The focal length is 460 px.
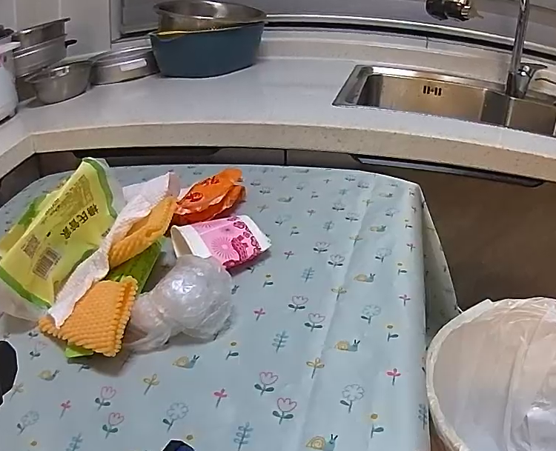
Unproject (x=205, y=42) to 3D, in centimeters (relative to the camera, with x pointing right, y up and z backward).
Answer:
(-17.4, 40.4, -95.5)

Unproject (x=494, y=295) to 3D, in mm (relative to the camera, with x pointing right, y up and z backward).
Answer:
(389, -120, -758)

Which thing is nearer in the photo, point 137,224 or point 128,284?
point 128,284

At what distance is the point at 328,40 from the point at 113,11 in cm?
66.7

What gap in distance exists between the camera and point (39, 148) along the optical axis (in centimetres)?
79.6

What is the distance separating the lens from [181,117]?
0.741 m

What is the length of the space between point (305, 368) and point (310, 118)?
1.462 feet

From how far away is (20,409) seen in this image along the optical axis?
32.8 centimetres

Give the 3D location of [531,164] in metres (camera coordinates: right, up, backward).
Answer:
(0.367, 0.105, -0.610)

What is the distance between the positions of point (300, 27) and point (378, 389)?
1.094m

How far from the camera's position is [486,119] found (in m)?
1.037

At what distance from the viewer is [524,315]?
431mm

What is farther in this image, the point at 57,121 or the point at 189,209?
the point at 57,121

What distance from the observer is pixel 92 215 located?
18.65 inches

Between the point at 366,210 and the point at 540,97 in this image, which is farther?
the point at 540,97

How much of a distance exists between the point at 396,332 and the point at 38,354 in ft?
1.105

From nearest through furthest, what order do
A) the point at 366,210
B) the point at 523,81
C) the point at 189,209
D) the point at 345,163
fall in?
the point at 189,209 → the point at 366,210 → the point at 345,163 → the point at 523,81

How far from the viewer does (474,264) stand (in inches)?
29.02

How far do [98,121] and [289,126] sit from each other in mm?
360

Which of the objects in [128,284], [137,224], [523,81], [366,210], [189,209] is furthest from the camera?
[523,81]

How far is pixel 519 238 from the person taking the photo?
69.1 centimetres

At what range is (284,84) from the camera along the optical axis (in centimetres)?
91.0

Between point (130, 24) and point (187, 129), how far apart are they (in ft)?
2.648
